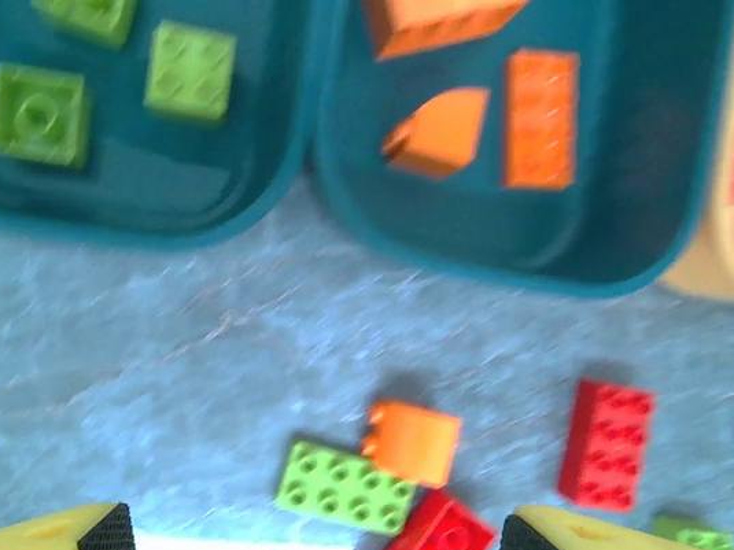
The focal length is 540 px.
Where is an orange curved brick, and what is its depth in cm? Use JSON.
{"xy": [434, 143], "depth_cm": 23.0}
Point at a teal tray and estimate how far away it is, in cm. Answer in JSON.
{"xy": [166, 184], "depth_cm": 24.2}
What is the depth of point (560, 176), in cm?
26.5
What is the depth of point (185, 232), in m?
0.241
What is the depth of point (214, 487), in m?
0.256
